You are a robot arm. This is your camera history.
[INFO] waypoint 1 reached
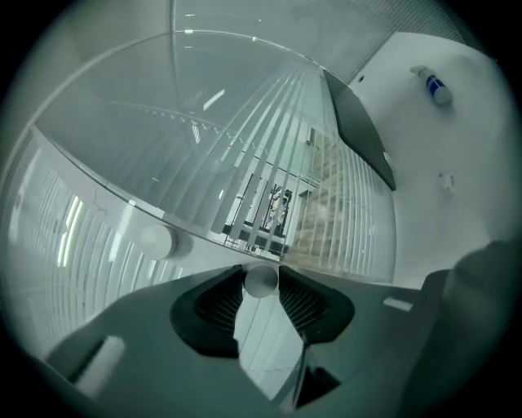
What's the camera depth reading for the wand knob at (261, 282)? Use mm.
97mm
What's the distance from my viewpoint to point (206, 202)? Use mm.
125mm
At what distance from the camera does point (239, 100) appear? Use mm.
189mm
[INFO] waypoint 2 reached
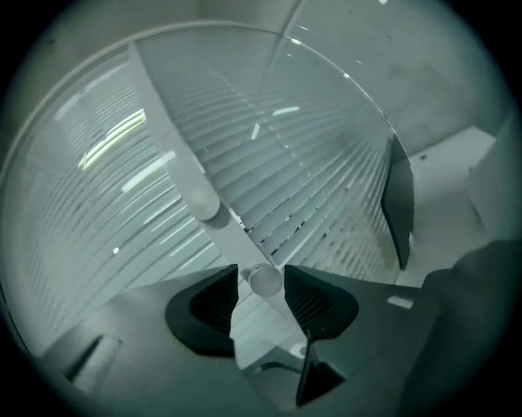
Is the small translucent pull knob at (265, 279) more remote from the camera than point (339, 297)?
yes
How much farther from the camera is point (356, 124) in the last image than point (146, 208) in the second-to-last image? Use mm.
206mm
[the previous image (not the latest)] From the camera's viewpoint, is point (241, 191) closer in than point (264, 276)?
no
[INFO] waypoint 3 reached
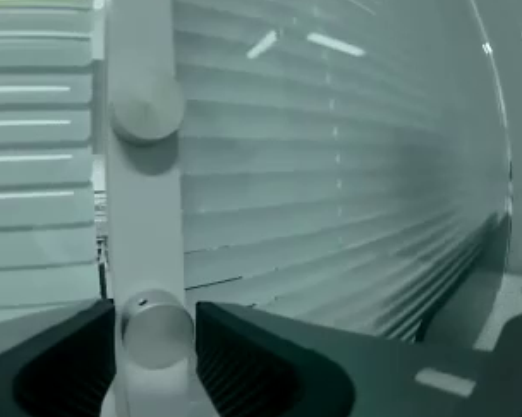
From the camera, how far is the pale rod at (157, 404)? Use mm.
102mm
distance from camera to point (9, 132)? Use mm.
69mm
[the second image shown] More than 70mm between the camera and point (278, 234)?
yes
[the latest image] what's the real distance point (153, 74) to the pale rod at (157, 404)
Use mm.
143mm
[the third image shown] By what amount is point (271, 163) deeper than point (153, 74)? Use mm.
83mm
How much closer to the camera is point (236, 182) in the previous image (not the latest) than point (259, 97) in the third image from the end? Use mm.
64mm
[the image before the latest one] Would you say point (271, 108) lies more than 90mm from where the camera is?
yes
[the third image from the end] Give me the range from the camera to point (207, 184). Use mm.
131mm
